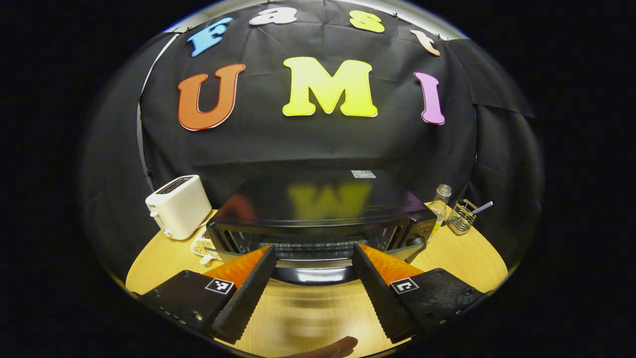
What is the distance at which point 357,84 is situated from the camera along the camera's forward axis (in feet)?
1.47

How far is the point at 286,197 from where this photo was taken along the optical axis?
23.7 cm

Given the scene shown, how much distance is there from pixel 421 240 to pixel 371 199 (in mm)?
105

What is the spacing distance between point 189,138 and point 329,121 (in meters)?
0.53

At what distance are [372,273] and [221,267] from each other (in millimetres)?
108

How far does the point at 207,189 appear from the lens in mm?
522

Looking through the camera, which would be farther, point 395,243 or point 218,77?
point 218,77

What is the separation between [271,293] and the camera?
0.23 meters

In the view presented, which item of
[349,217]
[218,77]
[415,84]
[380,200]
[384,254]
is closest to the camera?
[384,254]

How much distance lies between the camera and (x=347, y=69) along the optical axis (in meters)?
0.43

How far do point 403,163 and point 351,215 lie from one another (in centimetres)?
49.9

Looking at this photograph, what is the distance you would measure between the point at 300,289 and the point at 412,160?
62.2cm

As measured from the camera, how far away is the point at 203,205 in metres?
0.44

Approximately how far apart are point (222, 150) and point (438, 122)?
866 millimetres

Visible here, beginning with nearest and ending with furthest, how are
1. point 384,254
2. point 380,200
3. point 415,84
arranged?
point 384,254, point 380,200, point 415,84

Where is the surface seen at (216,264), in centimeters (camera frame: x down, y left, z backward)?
(21.9, 23.3, -27.5)

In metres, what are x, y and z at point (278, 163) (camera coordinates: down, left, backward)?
(-0.073, 0.126, -0.520)

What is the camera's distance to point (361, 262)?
4.42 inches

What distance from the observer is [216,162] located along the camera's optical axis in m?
0.49

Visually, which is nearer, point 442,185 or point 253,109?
point 442,185

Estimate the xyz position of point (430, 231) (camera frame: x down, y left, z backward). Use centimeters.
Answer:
(8.1, -16.9, -17.8)

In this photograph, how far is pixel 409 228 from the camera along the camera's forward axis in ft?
0.56
